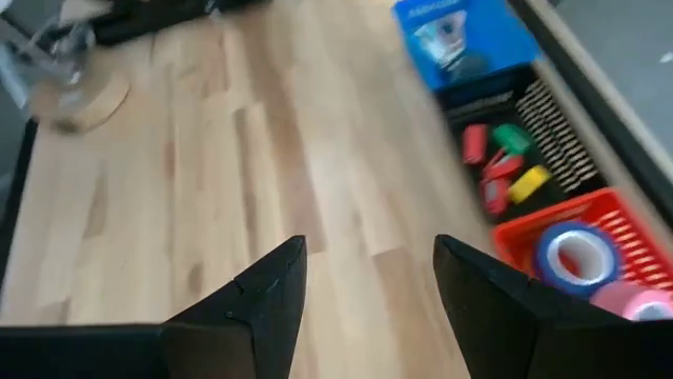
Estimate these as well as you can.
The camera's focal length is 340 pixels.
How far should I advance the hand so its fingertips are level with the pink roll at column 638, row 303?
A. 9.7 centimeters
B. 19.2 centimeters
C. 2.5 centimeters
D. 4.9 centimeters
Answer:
A
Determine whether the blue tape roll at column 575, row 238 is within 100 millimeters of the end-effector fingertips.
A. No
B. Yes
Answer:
A
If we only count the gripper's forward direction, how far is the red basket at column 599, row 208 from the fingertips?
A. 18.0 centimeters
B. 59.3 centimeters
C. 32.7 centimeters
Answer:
A
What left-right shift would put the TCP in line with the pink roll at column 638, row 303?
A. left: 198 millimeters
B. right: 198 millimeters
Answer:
B
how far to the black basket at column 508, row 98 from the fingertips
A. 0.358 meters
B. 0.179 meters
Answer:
A
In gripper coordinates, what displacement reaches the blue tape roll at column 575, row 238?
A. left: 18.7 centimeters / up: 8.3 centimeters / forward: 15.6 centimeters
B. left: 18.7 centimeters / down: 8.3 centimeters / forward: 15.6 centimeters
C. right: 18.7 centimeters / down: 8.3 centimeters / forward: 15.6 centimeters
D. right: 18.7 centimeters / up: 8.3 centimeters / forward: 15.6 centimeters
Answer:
C
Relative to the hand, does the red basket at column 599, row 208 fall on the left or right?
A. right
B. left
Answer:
A
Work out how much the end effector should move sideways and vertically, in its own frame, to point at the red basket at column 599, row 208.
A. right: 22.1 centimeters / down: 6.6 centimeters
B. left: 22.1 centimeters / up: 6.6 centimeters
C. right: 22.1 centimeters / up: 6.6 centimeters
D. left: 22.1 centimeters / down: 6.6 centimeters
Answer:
A
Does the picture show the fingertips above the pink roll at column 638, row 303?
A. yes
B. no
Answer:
A
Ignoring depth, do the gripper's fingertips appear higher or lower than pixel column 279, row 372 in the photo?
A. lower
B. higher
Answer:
B
